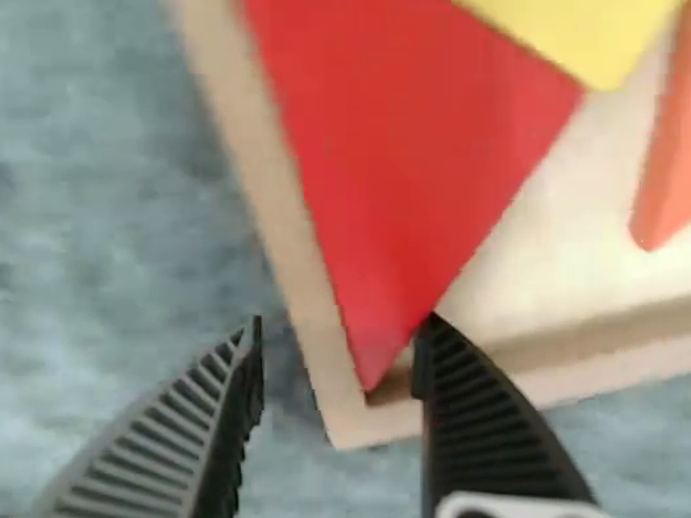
what is distance of the surface at (142, 343) to the camera
(Unit: cm) Round it. Number only.
Answer: 12
Tell me the distance from the viewpoint to the surface at (159, 213). (Unit: cm) Round it. Number only.
Answer: 11
From this vantage point, how far off is the surface at (581, 329), in cm? Round it. Number only.
Answer: 13
How far off is the surface at (581, 329) from the surface at (462, 154), in cm? Round it. Number only.
Answer: 5
